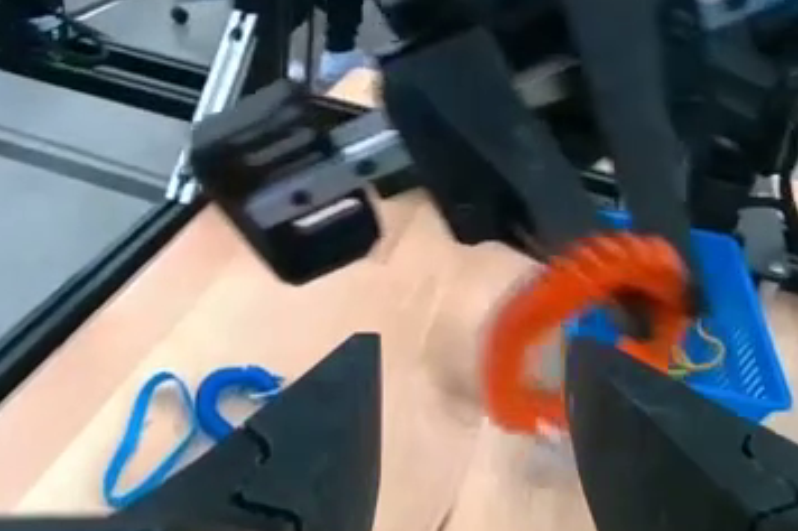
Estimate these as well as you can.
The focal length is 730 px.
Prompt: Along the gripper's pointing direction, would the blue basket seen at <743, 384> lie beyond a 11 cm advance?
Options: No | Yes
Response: Yes

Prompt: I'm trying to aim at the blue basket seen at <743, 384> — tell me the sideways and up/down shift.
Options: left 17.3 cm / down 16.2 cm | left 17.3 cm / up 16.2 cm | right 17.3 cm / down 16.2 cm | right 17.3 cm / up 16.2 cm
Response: right 17.3 cm / down 16.2 cm

